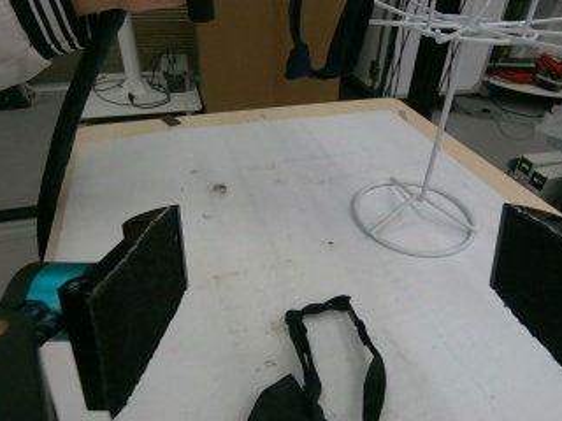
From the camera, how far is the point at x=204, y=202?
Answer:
Approximately 44.2 cm.
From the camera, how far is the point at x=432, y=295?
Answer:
Approximately 33.5 cm.
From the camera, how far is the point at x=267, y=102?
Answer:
Approximately 211.9 cm.
